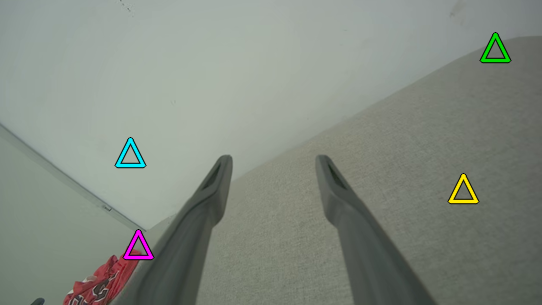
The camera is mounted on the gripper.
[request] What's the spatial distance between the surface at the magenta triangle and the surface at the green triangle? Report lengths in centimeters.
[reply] 97.1
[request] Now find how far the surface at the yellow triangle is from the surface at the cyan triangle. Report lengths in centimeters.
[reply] 93.7
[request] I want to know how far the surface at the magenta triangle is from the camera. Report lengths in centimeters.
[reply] 63.7
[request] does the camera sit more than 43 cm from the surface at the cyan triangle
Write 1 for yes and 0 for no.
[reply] 1
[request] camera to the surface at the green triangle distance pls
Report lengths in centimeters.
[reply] 33.2
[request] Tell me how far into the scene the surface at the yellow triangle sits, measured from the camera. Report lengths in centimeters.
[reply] 19.6
